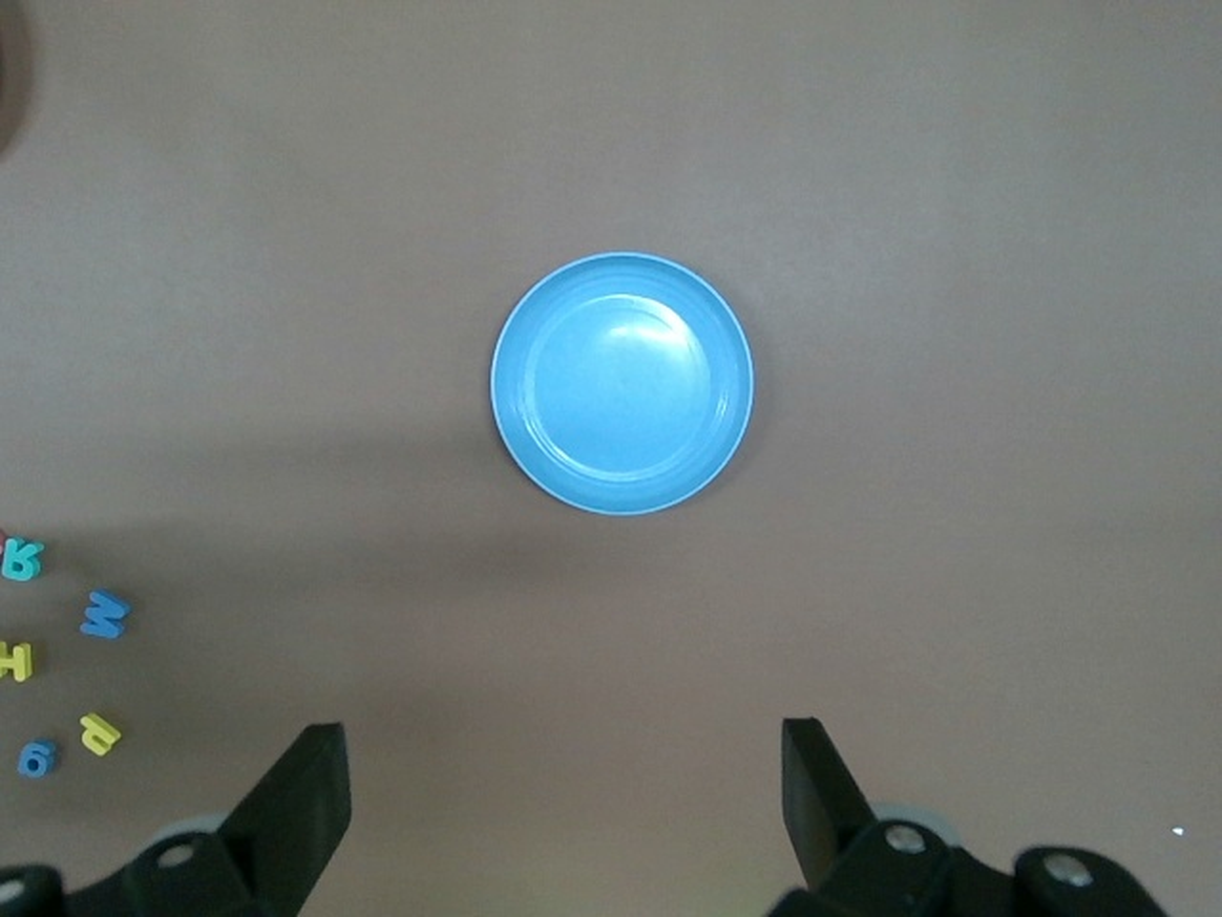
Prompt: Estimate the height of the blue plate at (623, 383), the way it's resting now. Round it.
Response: Around 2 cm

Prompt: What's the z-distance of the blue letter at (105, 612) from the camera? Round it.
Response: Around 61 cm

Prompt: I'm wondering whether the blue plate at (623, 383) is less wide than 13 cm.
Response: No

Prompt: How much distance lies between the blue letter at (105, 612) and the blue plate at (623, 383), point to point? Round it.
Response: Around 47 cm

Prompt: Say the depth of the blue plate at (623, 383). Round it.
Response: Around 57 cm

